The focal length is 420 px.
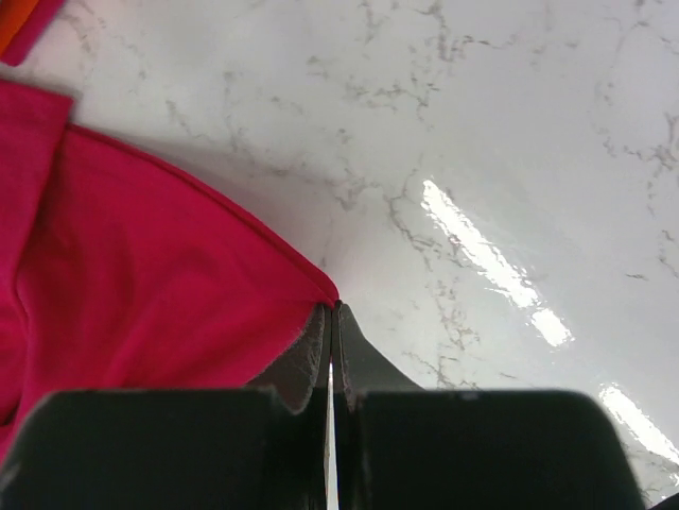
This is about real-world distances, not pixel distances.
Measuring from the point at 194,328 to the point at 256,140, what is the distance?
9.2 cm

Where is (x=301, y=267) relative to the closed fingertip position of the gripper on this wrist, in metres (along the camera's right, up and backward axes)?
(-0.013, 0.016, -0.027)

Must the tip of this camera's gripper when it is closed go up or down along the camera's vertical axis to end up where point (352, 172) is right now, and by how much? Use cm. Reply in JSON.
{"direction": "up", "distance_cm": 5.9}

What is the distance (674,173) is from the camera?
6.90 inches

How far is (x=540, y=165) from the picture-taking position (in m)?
0.181

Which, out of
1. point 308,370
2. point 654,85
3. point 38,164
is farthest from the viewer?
point 38,164

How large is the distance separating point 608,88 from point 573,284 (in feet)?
0.279

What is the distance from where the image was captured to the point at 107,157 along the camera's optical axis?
0.629 feet

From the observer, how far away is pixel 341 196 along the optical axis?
194 mm

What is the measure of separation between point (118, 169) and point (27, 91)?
0.194 feet

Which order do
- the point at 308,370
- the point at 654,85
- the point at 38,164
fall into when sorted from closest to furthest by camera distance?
the point at 308,370 → the point at 654,85 → the point at 38,164

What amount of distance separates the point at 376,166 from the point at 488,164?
50mm

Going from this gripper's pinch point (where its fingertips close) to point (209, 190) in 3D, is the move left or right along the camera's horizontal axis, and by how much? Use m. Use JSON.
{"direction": "left", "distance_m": 0.055}

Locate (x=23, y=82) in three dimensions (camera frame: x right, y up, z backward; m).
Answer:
(-0.152, 0.084, -0.199)

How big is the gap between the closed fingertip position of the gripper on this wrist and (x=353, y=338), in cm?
4.0

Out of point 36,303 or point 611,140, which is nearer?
point 611,140

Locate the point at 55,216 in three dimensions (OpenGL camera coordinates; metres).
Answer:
(-0.135, 0.019, -0.197)

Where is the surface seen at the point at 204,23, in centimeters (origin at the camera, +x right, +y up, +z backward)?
(-6.0, 10.4, -18.4)

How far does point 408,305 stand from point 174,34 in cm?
16.6

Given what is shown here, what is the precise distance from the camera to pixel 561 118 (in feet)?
0.578

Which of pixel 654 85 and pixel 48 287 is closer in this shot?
pixel 654 85

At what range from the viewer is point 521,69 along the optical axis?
174mm

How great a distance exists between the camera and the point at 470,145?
0.599 ft

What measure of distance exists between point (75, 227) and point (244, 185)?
0.084m

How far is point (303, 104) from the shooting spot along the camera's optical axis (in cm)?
18.7

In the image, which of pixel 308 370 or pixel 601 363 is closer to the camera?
pixel 308 370

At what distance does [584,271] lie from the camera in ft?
0.618
